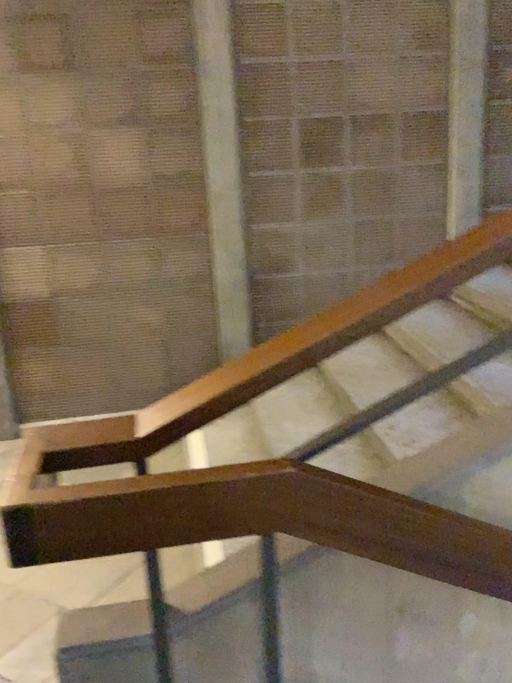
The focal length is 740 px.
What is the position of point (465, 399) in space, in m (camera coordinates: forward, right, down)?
(2.45, 0.70, 0.19)

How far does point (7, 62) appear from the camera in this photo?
326 centimetres

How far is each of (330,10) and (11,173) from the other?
1.65 meters

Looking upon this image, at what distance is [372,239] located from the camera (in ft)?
12.2

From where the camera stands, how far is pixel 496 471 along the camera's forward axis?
149 cm

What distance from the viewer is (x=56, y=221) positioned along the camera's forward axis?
3486 mm

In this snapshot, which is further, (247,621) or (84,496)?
(247,621)

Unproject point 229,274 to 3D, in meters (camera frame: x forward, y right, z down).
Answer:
(3.65, -0.13, -0.33)

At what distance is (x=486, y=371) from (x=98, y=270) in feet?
6.32

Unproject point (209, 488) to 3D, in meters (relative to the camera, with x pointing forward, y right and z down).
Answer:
(1.20, -0.08, 0.24)

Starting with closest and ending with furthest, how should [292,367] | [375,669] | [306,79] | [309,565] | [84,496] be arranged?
[84,496]
[292,367]
[309,565]
[375,669]
[306,79]

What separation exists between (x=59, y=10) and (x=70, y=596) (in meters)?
2.43

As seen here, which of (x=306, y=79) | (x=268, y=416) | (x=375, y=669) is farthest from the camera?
(x=306, y=79)

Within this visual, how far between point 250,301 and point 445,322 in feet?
3.26

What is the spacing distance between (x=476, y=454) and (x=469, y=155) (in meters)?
2.49

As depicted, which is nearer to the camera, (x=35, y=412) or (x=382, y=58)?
(x=382, y=58)

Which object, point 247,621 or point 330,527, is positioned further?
point 247,621

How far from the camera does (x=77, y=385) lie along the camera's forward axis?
146 inches

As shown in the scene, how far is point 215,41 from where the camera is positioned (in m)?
3.32

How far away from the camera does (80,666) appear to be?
4.90ft

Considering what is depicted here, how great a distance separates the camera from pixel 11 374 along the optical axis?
3.66 meters

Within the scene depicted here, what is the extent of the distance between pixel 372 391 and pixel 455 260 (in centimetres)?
155

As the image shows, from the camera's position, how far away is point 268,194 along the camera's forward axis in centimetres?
359
